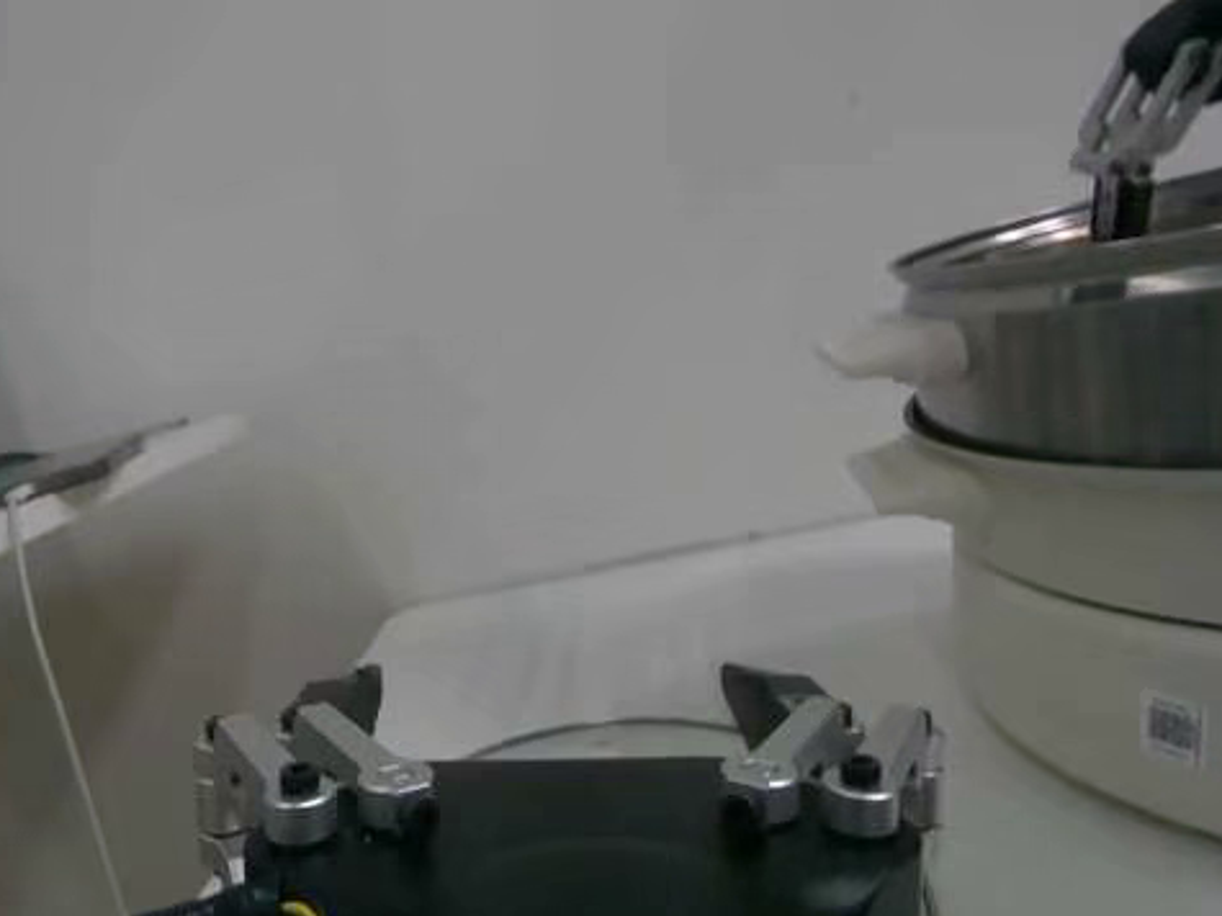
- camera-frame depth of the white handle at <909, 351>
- Approximately 33 centimeters.
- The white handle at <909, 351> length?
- I'd say 5 centimeters.
